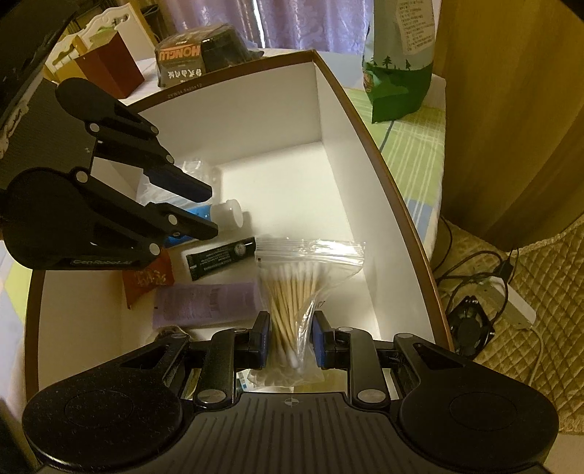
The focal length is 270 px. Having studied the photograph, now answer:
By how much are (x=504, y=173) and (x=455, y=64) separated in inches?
11.09

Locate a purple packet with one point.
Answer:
(208, 305)

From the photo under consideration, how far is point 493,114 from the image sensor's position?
14.15 inches

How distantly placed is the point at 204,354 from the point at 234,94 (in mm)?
227

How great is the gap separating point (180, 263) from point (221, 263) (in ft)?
0.150

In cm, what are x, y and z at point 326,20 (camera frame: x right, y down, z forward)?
(17.6, -113.6, 96.9)

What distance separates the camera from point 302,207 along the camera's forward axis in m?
0.262

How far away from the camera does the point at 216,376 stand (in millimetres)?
65

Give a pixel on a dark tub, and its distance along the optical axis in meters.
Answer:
[199,55], 0.329 meters

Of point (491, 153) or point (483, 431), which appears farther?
point (491, 153)

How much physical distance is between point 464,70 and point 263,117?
0.377 meters

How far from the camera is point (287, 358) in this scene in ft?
0.406

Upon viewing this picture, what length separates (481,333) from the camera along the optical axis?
1.470 ft

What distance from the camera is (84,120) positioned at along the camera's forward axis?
112 millimetres

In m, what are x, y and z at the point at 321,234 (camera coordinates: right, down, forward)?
(0.027, -0.016, 0.247)

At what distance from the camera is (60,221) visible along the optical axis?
87 mm

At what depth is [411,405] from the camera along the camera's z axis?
0.167 feet

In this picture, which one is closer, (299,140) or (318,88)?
(318,88)

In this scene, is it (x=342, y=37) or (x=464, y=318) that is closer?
(x=464, y=318)

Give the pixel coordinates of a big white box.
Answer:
(321, 109)
